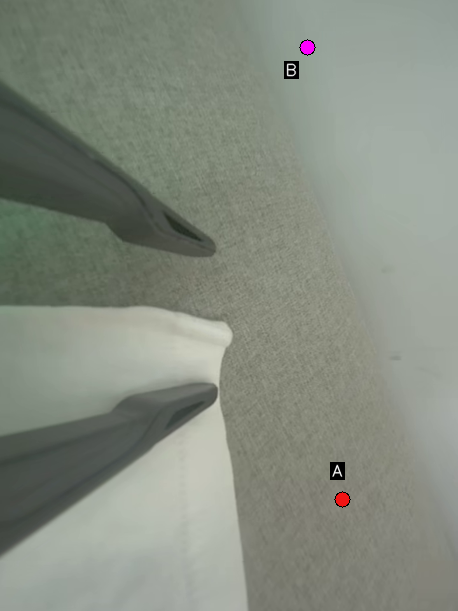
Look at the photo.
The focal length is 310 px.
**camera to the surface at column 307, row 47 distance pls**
25.2 centimetres

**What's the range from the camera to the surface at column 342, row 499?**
14.0 centimetres

